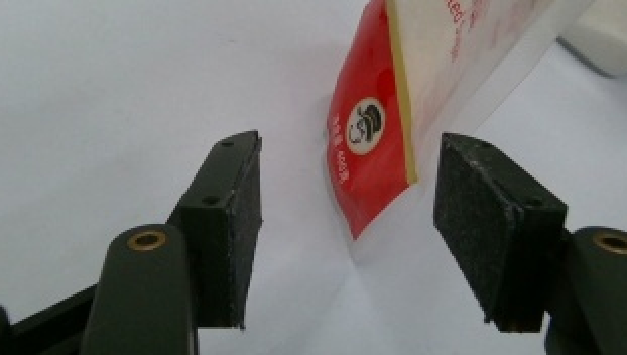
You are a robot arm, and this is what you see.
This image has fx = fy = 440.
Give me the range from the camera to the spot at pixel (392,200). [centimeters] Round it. 15
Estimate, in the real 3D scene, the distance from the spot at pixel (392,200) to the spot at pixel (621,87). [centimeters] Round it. 25
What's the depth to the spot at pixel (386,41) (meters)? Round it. 0.16
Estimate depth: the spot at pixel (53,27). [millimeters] 197
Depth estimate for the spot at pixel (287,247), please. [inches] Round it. 7
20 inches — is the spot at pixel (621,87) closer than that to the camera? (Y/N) Y
